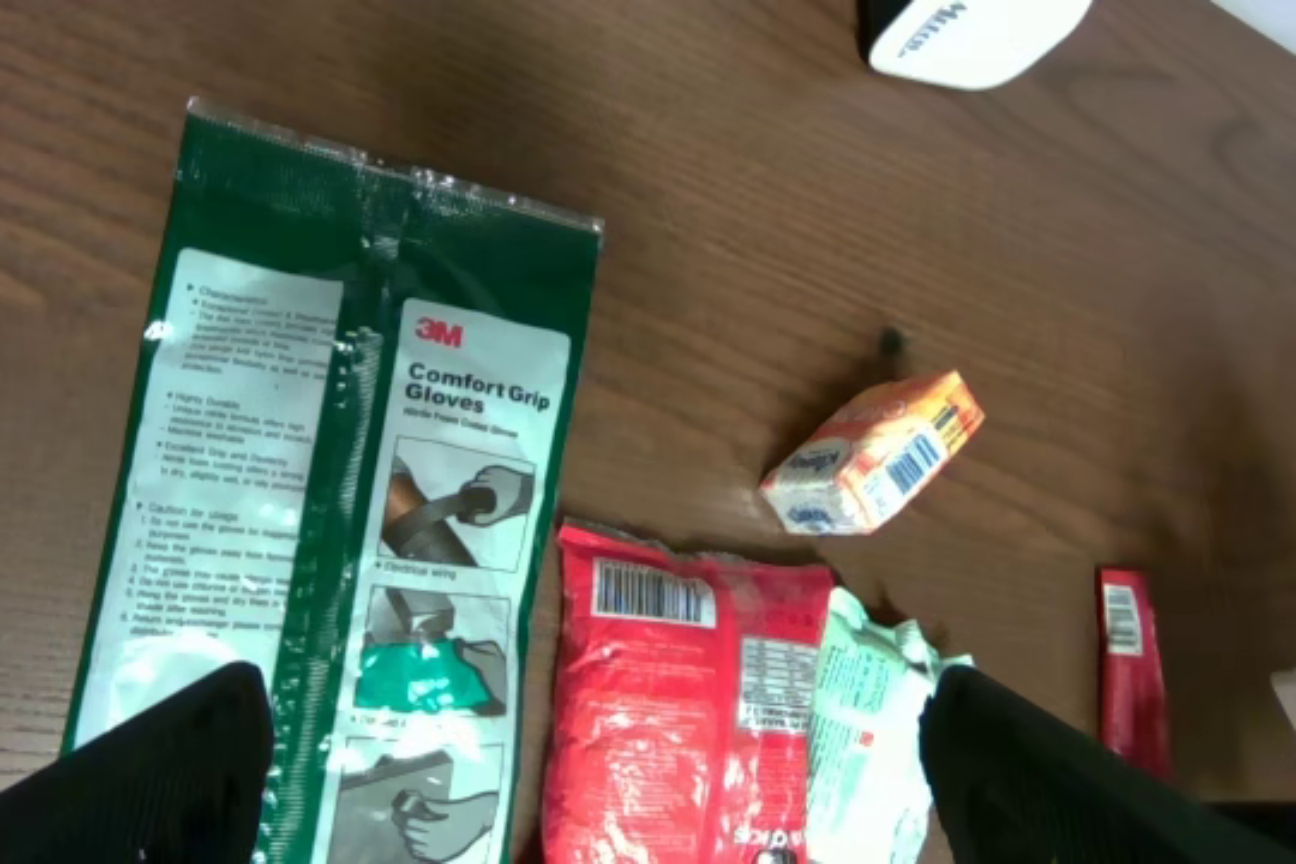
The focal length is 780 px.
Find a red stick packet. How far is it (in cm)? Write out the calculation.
Pixel: (685, 687)
Edge pixels: (555, 694), (808, 710)
Span in the image = √((808 - 555)² + (710 - 694)²) = 254 px
Physical span ≈ 9.1 cm
Depth = focal length · physical span / span in the image = 780 · 9.1 / 254 = 27.9 cm
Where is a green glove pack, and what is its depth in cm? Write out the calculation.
Pixel: (370, 310)
Edge pixels: (122, 460), (544, 541)
Span in the image = √((544 - 122)² + (541 - 460)²) = 430 px
Physical span ≈ 13.4 cm
Depth = focal length · physical span / span in the image = 780 · 13.4 / 430 = 24.3 cm
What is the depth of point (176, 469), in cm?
23.3
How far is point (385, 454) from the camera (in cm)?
25.1
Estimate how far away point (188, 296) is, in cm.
23.9
